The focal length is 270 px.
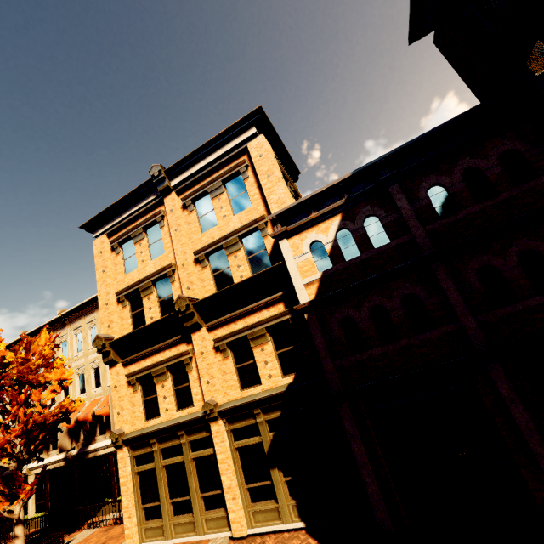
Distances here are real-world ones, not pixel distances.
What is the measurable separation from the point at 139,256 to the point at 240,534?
12.0 m

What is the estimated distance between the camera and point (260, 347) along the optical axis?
10281 millimetres

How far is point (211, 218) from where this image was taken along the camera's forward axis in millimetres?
12664

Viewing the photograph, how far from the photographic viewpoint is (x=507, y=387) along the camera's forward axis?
6598 millimetres

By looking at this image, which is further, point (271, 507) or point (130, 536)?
point (130, 536)

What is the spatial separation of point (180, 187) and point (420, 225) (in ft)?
35.3

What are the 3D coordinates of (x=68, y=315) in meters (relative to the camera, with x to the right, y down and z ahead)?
(-15.76, 3.39, 21.06)

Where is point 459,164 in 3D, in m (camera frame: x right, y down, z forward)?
(5.59, -3.21, 8.11)

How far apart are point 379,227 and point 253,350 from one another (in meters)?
6.31

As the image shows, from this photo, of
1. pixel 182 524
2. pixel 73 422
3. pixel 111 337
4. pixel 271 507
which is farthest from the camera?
pixel 73 422

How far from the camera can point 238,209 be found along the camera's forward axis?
39.8ft

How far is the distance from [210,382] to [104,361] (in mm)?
5871

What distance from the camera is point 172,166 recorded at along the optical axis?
13266 mm

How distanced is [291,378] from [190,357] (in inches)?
177

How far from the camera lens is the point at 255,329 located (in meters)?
10.3

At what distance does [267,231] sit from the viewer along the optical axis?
11.1 meters

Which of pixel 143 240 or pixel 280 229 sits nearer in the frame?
pixel 280 229

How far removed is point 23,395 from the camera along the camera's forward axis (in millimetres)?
11992

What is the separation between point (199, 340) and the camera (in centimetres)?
1116

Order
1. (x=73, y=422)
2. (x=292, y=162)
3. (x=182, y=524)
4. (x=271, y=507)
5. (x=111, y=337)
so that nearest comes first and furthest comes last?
(x=271, y=507)
(x=182, y=524)
(x=111, y=337)
(x=292, y=162)
(x=73, y=422)

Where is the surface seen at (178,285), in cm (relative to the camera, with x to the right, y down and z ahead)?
(-428, 60, 1239)

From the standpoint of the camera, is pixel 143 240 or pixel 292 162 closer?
pixel 143 240

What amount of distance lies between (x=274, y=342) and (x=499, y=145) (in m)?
9.27
